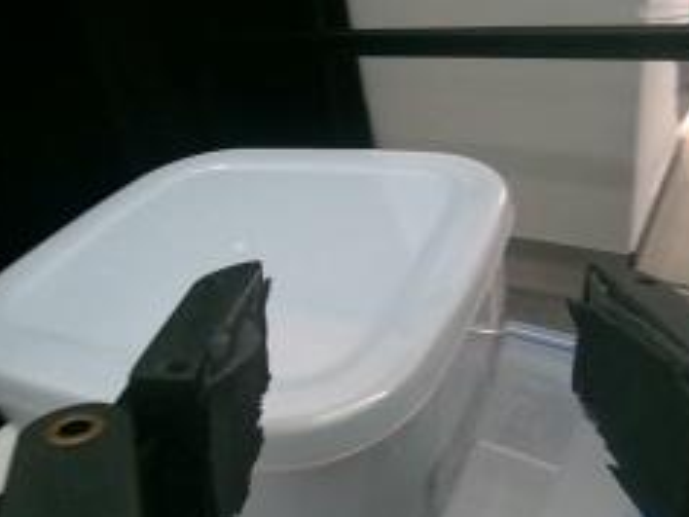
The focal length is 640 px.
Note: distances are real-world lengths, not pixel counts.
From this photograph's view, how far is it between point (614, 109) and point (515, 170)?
1.017 ft

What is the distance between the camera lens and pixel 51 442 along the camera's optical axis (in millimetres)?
63

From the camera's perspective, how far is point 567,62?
144.6 cm

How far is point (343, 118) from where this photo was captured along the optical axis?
70.93 inches

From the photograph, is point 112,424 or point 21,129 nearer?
point 112,424

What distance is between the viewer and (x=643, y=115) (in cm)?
144.5

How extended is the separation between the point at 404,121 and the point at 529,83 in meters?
0.38

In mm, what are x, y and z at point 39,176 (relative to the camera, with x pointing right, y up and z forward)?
(-577, 155, 1229)

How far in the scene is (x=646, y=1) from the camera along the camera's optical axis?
1210mm

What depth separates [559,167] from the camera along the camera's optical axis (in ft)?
5.29

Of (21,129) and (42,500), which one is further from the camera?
(21,129)

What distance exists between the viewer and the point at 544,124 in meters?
1.56

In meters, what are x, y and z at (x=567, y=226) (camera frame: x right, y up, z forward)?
(0.606, 0.087, 1.698)

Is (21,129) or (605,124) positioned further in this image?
(605,124)

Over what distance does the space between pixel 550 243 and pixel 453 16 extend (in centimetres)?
68.5

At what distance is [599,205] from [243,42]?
3.161 feet

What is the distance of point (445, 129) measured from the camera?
173.0cm

